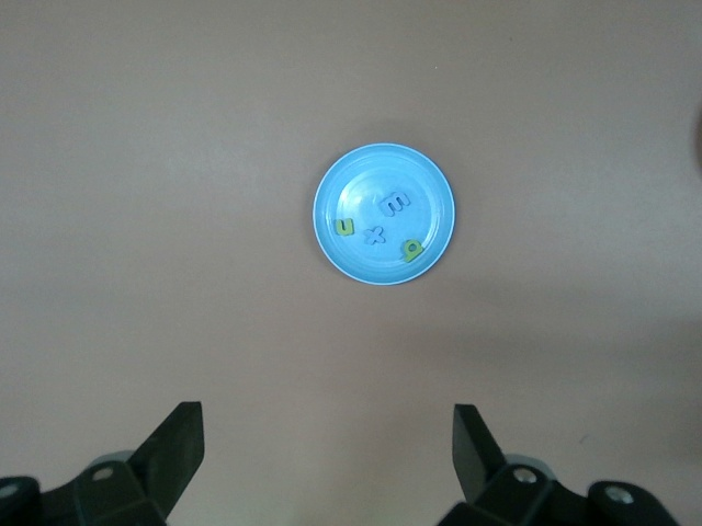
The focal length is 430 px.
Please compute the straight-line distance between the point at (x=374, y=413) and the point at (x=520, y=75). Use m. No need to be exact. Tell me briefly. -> Going straight from the point at (x=374, y=413) to the point at (x=520, y=75) covers 0.54m.
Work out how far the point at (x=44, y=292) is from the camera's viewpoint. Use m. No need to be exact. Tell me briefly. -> The point at (x=44, y=292) has a depth from the camera of 0.66m.
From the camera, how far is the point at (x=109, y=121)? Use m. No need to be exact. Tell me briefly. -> Looking through the camera, the point at (x=109, y=121) is about 0.63m away.
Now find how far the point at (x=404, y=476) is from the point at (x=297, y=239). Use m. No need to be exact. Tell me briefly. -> A string stretched from the point at (x=297, y=239) to the point at (x=404, y=476) would measure 0.41m.
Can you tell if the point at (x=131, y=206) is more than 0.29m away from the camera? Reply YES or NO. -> YES
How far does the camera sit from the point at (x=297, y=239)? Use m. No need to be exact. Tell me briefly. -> The distance between the lens and the point at (x=297, y=239) is 0.64m.
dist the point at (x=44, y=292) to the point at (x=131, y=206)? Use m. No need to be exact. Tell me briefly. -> Straight-line distance, the point at (x=44, y=292) to the point at (x=131, y=206): 0.20m.
